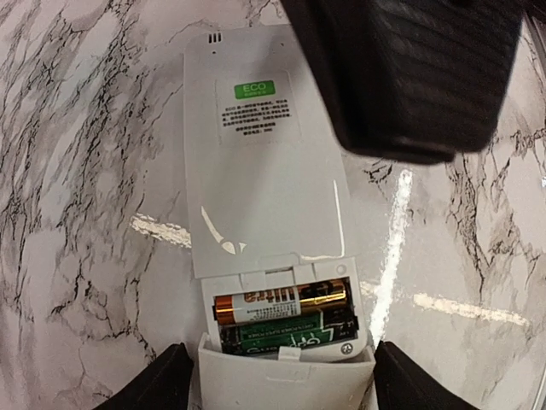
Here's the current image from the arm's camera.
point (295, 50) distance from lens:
105 millimeters
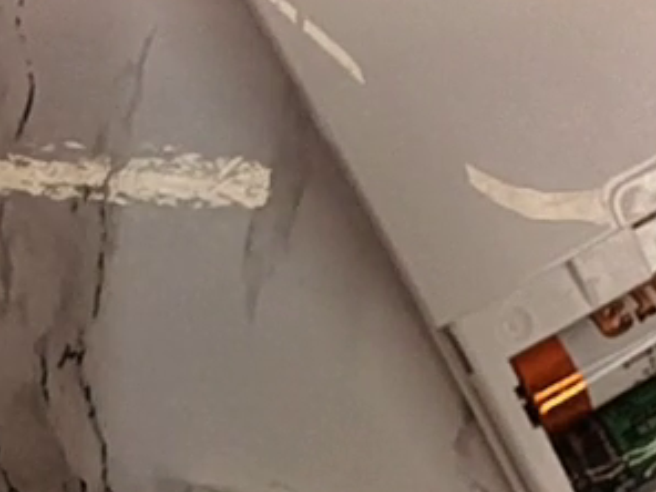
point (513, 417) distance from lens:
72 millimeters
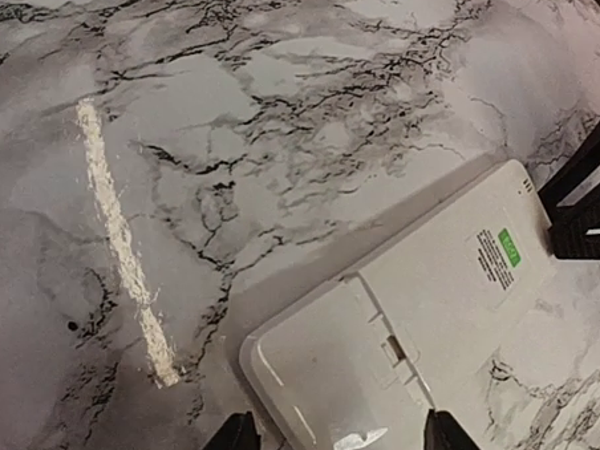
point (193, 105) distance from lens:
138 millimeters
